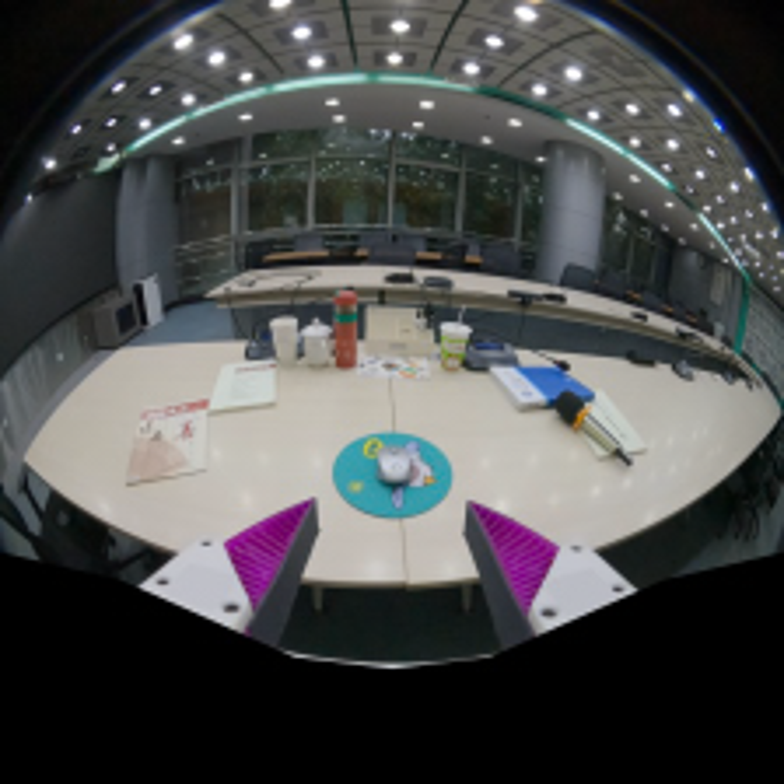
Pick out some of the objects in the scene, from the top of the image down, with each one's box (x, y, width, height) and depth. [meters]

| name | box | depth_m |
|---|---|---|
| red bottle | [332, 290, 25, 78] | 0.808 |
| black microphone | [508, 290, 28, 18] | 1.914 |
| beige box | [364, 304, 74, 53] | 1.000 |
| white paper cup | [270, 315, 28, 49] | 0.831 |
| white teapot | [301, 318, 31, 50] | 0.835 |
| white paper cup | [441, 322, 31, 49] | 0.852 |
| white notebook | [210, 360, 66, 53] | 0.762 |
| blue folder | [514, 368, 81, 38] | 0.834 |
| white notebook | [581, 388, 67, 70] | 0.744 |
| black microphone | [553, 392, 81, 74] | 0.670 |
| beige illustrated booklet | [126, 399, 84, 87] | 0.563 |
| round teal mat | [332, 434, 120, 84] | 0.544 |

